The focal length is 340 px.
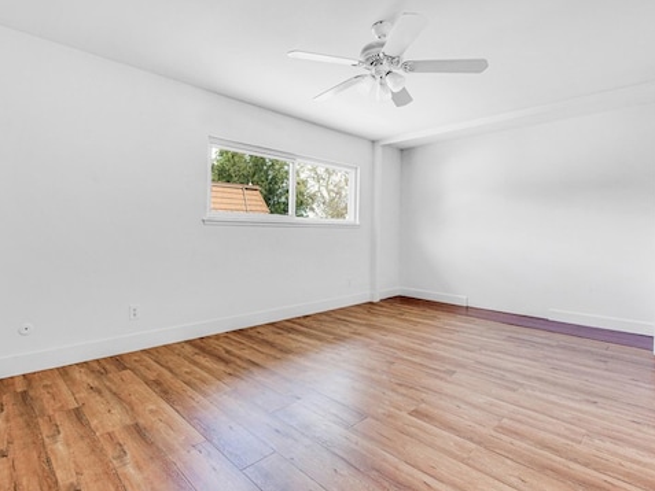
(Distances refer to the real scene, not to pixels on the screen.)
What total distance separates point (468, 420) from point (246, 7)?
2.76 metres

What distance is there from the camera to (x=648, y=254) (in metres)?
3.81

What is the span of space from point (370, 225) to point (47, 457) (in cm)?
443

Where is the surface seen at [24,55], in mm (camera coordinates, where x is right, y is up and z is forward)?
(-2158, 1350, 2291)

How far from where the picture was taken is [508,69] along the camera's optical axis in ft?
9.78

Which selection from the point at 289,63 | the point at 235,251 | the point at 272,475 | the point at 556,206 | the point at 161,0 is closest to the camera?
the point at 272,475

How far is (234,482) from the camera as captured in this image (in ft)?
4.56

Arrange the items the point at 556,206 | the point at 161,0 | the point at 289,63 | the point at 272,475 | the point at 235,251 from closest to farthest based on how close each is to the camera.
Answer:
1. the point at 272,475
2. the point at 161,0
3. the point at 289,63
4. the point at 235,251
5. the point at 556,206

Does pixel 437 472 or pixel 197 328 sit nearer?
pixel 437 472

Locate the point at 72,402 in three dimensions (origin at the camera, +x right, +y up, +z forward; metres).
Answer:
(-1.53, -0.94, 1.94)

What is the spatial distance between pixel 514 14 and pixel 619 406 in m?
2.49

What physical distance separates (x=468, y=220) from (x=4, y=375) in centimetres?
529

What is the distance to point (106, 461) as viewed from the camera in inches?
57.4

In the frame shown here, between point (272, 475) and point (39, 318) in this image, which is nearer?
point (272, 475)

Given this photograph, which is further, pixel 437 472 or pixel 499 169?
pixel 499 169

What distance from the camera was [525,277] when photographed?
4613 mm

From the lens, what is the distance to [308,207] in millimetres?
4415

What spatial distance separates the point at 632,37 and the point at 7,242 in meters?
4.58

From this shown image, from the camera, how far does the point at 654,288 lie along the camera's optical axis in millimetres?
3753

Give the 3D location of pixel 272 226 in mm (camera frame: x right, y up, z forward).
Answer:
(-646, 213, 3904)

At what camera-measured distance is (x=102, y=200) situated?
104 inches

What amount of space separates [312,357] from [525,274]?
3.24 m

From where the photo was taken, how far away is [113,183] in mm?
2708
